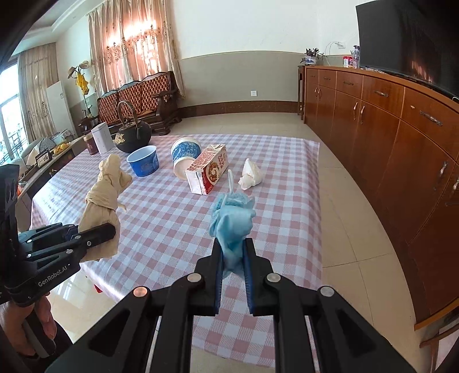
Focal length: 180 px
From the red carton at <209, 166>, the spot where the blue face mask at <233, 214> is lies, in the camera's frame, 4 centimeters right, 7 centimeters down and 20 centimeters back.
Against the blue face mask, in depth from the camera, the white tissue wad is farther.
